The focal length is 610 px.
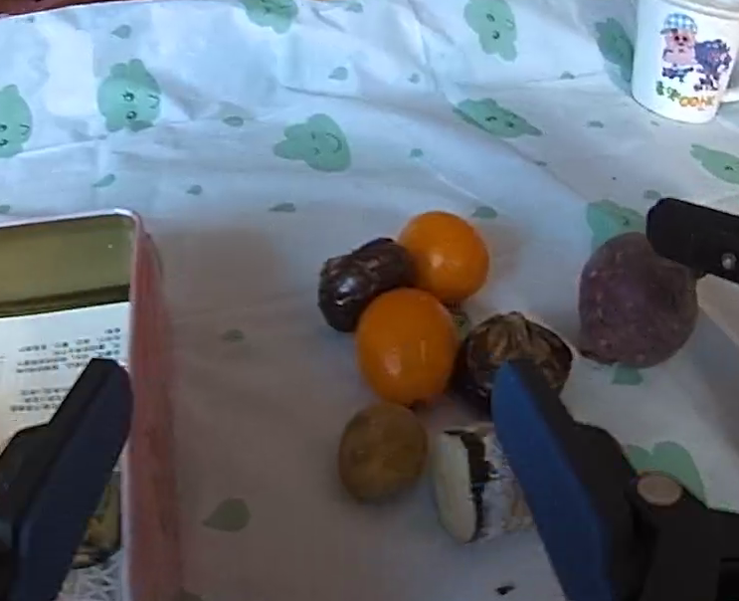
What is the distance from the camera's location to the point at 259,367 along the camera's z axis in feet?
0.709

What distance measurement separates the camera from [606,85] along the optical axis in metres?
0.450

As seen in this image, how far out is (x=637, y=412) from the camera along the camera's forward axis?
204mm

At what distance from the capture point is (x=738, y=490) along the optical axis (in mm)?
174

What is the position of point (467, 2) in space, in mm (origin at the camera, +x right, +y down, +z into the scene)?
(82, -232, 435)

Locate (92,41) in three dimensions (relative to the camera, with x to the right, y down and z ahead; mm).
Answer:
(-192, -177, 364)

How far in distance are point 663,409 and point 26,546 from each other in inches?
8.08

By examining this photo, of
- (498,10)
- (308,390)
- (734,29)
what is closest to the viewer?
(308,390)

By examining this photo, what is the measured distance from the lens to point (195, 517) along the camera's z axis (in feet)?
0.552

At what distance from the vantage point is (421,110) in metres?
0.381

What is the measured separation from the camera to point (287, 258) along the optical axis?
10.42 inches

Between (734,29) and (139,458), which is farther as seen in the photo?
(734,29)

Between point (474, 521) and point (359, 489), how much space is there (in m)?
0.037

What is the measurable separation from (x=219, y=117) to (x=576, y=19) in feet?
1.033

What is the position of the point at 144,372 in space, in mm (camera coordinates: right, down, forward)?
(-62, 21, 162)

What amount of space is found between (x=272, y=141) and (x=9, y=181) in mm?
163

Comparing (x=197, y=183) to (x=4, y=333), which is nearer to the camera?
(x=4, y=333)

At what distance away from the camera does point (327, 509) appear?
0.174 m

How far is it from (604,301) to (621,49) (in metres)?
0.357

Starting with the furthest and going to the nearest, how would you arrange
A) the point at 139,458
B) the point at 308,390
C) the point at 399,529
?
the point at 308,390 → the point at 399,529 → the point at 139,458

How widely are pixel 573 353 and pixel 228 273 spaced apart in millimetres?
144

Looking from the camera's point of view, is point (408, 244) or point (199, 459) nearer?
point (199, 459)

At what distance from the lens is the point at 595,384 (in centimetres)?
21.4
